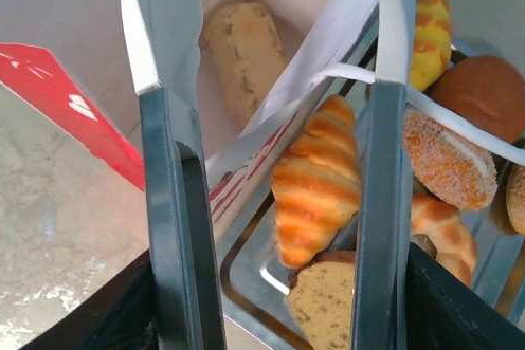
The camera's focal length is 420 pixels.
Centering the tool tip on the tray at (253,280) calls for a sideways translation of 1 inch to the left.
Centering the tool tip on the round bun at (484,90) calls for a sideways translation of 7 inches to the right.
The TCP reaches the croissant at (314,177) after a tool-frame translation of 1 inch to the right, 5 inches down and 8 inches forward.
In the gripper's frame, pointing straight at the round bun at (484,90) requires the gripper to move down.
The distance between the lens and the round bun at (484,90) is 15 inches.
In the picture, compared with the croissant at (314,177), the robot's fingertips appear lower.
